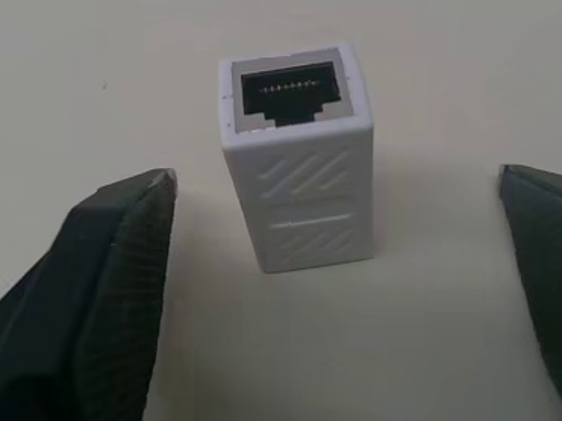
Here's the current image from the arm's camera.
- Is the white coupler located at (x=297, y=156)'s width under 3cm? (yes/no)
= Yes.
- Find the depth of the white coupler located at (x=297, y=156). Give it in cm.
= 8.0
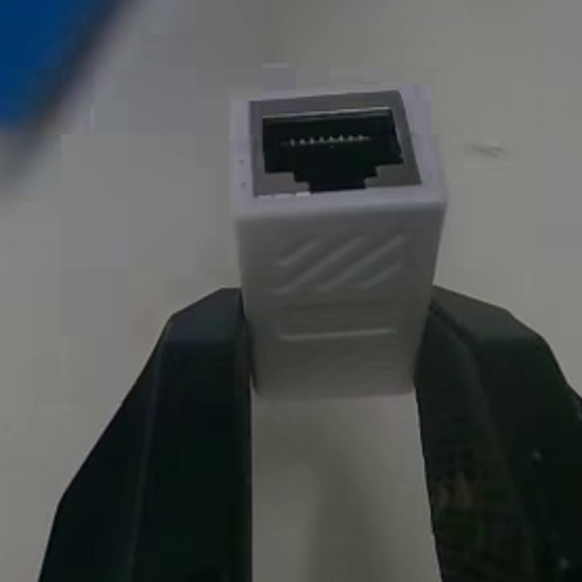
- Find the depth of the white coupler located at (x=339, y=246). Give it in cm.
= 8.2
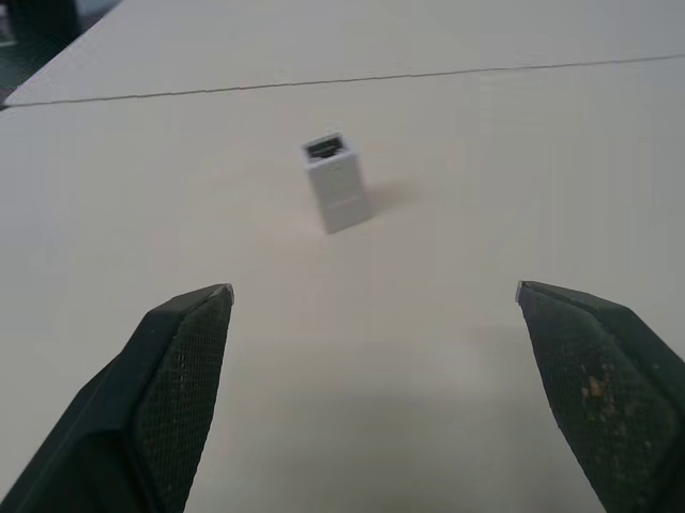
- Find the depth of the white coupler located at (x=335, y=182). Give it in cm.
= 15.1
